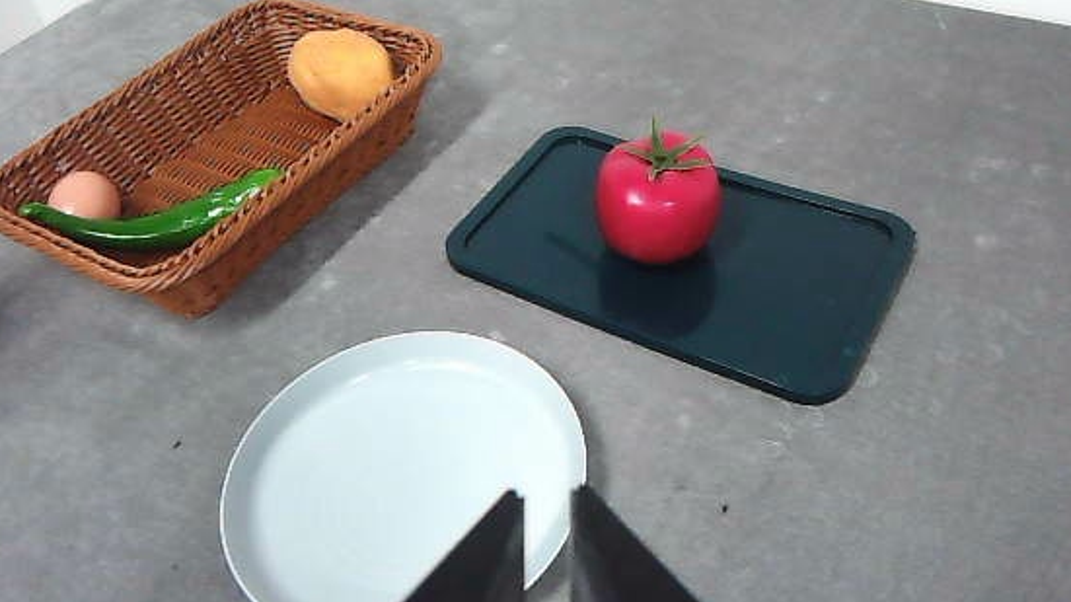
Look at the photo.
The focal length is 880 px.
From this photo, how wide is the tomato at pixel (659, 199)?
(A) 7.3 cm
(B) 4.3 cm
A
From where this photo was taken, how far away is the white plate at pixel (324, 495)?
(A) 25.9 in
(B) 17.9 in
B
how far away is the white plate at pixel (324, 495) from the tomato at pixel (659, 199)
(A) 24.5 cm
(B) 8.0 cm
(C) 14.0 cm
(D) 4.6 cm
A
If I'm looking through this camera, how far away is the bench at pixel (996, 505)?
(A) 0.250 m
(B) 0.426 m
B
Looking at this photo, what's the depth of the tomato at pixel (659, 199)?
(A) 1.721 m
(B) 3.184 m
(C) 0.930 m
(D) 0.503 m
D
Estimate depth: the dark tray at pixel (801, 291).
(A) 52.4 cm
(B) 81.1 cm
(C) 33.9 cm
A
